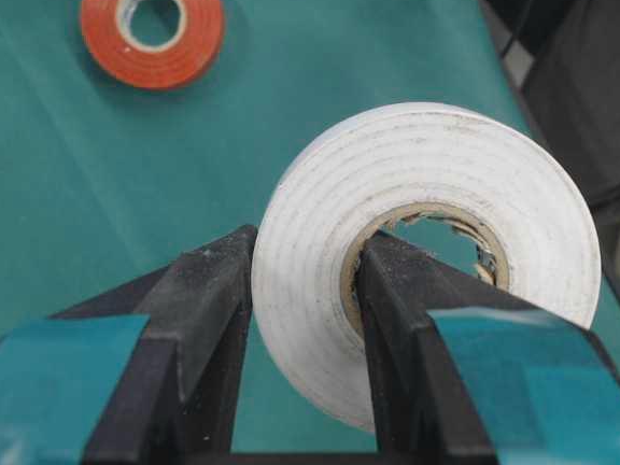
The estimated depth of the spot at pixel 407,182 from the camera is 5.5 inches.
In terms of distance to the camera, between the white tape roll near 445,159 and the spot at pixel 395,94 the larger belongs to the spot at pixel 395,94.
The distance from the camera to the spot at pixel 69,109 is 15.3 inches.
